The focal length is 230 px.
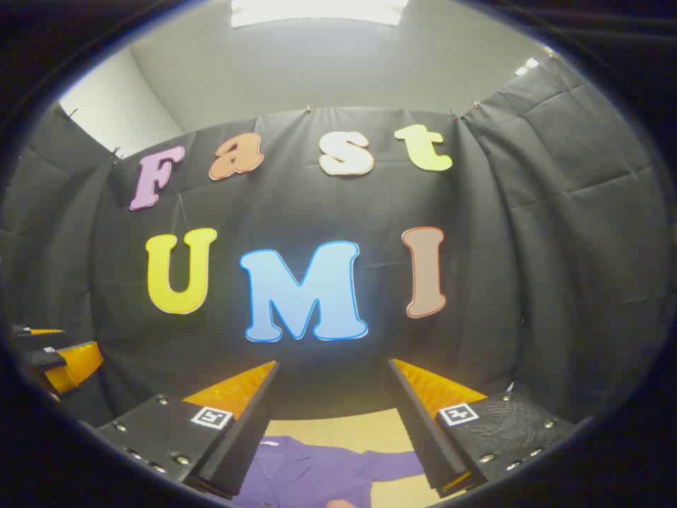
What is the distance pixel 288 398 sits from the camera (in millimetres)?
593

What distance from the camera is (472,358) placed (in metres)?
0.64

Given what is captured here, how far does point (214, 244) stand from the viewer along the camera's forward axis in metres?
0.67

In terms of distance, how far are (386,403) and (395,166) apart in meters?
1.00

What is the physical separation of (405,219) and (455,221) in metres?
0.21

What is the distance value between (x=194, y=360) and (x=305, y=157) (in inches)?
37.13

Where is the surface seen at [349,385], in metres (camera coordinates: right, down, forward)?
(0.038, 0.482, 0.620)

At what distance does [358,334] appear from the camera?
2.074ft

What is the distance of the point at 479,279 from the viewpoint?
0.69m

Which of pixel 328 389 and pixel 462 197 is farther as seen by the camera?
pixel 462 197

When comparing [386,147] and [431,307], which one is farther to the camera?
[386,147]

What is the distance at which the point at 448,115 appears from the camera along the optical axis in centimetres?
97.0

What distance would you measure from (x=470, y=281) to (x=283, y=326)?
2.139 feet

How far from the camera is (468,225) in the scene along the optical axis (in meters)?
0.75

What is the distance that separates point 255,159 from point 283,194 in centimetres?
22.7

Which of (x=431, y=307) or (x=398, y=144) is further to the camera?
(x=398, y=144)

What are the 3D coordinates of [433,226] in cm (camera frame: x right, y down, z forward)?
(33.3, -11.0, 74.3)

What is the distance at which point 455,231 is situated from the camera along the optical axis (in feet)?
2.48

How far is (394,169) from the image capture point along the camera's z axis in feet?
2.63

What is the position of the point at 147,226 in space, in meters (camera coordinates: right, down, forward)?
(-0.736, -0.129, 0.635)

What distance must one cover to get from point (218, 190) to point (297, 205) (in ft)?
1.02
